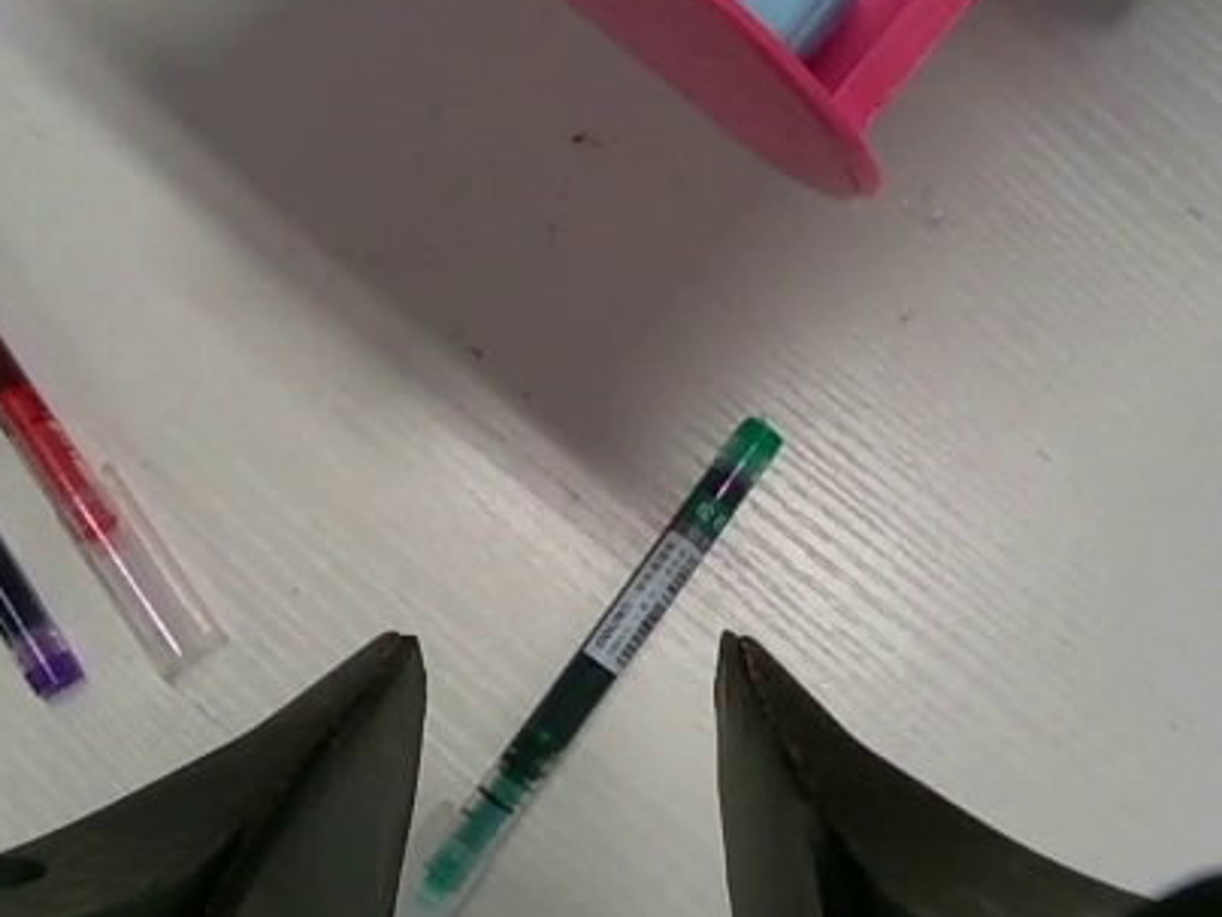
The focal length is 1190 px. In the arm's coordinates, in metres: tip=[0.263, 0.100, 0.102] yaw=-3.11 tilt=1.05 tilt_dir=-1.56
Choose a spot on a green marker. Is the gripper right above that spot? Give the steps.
Green marker: at (500, 800)
Where the gripper would land: (574, 686)
Offset right in the image ≈ -0.015 m
Offset up in the image ≈ -0.022 m
Image right, in the arm's axes = (cos(yaw), sin(yaw)) = (cos(-3.11), sin(-3.11)) = (-1.000, -0.032)
Image up, in the arm's axes = (-sin(yaw), cos(yaw)) = (0.032, -1.000)
Move = offset right * image right + offset up * image up = -0.015 * (-1.000, -0.032) + (-0.022) * (0.032, -1.000) = (0.014, 0.022) m
Goal = tip + move = (0.263, 0.100) + (0.014, 0.022) = (0.277, 0.122) m
Distance to move = sqrt(0.014^2 + 0.022^2) = 0.026 m
Lined up (within 0.02 m)? 0.026 >= 0.02, so no
